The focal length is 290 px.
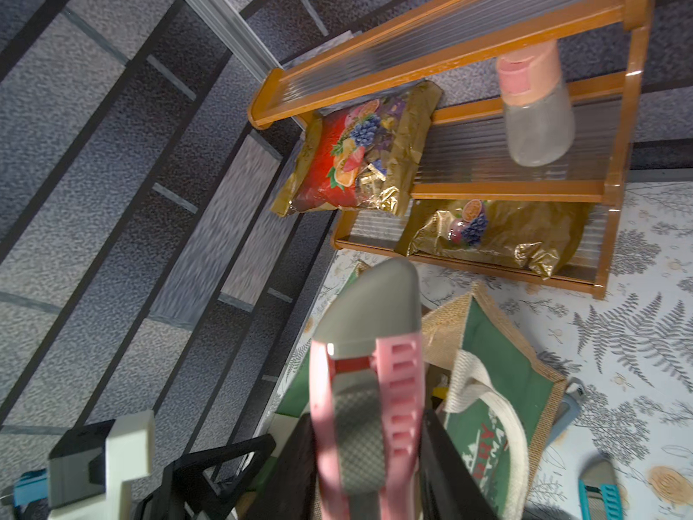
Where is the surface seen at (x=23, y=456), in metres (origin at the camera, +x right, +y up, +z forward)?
(-0.436, -0.248, 0.419)

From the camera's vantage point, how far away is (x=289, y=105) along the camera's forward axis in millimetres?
430

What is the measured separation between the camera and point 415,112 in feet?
1.368

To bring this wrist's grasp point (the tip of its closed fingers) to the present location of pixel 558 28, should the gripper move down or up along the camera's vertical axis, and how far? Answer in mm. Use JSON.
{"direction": "up", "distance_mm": 206}

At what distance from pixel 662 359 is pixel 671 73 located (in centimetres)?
29.4

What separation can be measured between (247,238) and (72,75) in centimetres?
31.0

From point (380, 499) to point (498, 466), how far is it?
0.826 ft

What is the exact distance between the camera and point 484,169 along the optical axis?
345 millimetres

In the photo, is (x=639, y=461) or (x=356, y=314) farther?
(x=639, y=461)

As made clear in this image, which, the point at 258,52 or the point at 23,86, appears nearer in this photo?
the point at 23,86

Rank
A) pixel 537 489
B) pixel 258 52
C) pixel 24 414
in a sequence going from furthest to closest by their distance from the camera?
pixel 258 52
pixel 24 414
pixel 537 489

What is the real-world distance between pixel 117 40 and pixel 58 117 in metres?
0.125

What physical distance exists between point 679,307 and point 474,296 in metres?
0.299

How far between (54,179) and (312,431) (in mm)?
506

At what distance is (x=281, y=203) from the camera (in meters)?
0.539

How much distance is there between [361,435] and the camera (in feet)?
0.241

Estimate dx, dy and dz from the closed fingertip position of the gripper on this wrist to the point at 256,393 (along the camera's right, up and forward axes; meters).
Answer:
(-0.208, -0.231, 0.575)

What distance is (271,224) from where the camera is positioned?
0.630 meters

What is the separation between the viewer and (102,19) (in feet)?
1.335

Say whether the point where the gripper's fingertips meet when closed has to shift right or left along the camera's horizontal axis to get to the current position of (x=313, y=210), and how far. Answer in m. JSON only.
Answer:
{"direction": "left", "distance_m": 0.061}

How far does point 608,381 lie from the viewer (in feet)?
1.039

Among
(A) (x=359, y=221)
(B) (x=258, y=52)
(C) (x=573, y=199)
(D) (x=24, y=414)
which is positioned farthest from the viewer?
(A) (x=359, y=221)

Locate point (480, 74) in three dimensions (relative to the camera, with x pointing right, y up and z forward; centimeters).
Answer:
(19.0, 24.4, 40.3)

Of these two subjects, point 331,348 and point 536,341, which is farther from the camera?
point 536,341

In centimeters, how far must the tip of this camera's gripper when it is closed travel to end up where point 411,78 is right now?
29.5

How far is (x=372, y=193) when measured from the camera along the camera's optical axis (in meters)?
0.405

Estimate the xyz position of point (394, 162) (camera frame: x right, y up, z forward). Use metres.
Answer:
(0.067, 0.123, 0.394)
